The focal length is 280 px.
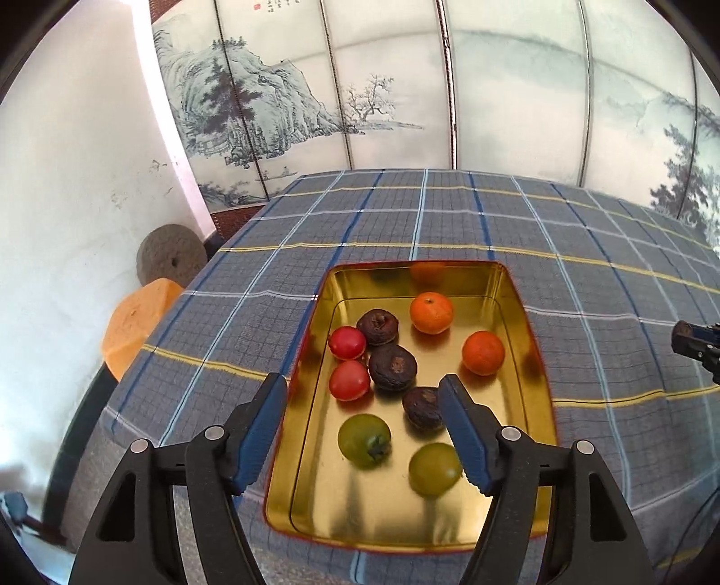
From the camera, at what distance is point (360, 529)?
144 millimetres

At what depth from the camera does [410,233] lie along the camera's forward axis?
39.0cm

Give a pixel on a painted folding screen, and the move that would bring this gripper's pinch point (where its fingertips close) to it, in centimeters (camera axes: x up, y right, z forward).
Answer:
(405,90), offset (78.1, 15.4, 61.2)

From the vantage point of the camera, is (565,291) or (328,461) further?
(565,291)

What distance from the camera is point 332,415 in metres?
0.213

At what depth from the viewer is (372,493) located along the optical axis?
16.4cm

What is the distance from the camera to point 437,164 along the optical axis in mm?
886

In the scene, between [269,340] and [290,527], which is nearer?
[290,527]

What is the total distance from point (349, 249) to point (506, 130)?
76.6 centimetres

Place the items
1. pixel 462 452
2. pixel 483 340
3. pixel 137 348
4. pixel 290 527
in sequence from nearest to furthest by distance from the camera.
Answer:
pixel 462 452 → pixel 290 527 → pixel 483 340 → pixel 137 348

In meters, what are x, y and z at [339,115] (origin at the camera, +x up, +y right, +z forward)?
(0.798, -0.089, 0.972)

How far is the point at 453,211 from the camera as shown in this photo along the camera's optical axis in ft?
1.391

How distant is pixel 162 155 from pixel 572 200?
1.893 m

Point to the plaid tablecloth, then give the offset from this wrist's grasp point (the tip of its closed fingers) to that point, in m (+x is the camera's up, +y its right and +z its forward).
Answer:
(585,270), offset (0.082, 0.307, 0.154)

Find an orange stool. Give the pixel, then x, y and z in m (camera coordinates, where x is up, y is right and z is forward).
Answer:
(135, 319), at (-0.045, -0.673, 0.621)

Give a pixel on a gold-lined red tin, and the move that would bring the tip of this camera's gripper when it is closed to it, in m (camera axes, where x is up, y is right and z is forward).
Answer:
[513, 298], offset (0.040, 0.136, 0.089)

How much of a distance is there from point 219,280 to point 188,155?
142.4 centimetres

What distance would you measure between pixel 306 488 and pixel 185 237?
1.629 meters

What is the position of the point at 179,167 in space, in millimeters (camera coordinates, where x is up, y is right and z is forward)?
(838, -1111, 1270)

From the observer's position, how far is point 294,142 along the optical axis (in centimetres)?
110.1

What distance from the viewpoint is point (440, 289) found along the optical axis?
0.278 m

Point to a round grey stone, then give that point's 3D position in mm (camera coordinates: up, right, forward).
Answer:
(171, 261), at (244, -1064, 1275)
